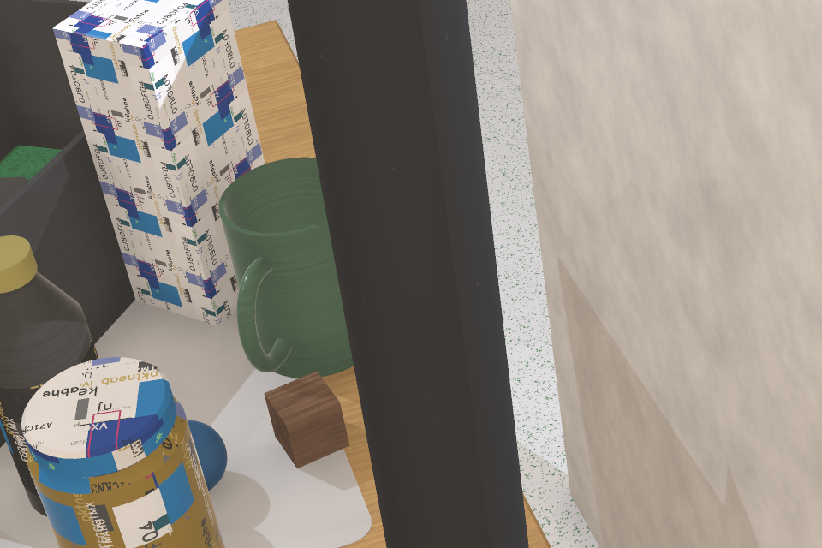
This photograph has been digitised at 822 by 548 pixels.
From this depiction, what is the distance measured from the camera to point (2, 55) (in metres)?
1.161

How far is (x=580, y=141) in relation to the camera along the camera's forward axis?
4.225ft

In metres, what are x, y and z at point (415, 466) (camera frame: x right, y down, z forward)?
(0.001, 0.052, 0.449)

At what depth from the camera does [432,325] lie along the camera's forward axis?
0.422 metres

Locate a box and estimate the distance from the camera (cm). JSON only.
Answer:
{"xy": [165, 139], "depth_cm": 91.8}

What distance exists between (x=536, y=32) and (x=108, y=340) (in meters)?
0.485

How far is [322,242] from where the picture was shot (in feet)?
2.933

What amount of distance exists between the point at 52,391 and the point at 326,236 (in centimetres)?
20.4

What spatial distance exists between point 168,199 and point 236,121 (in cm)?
6.1

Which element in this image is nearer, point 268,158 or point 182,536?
point 182,536

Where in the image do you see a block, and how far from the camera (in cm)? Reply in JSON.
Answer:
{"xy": [306, 419], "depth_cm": 87.1}

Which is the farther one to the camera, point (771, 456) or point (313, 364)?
point (771, 456)

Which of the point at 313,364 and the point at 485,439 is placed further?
the point at 313,364

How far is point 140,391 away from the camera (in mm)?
732

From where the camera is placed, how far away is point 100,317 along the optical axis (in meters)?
1.000

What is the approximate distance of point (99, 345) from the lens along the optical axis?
0.998 metres

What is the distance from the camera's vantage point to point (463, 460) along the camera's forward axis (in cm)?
44.9

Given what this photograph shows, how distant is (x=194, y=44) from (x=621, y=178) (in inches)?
15.87

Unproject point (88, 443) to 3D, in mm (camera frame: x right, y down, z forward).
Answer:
(-137, 72, 709)
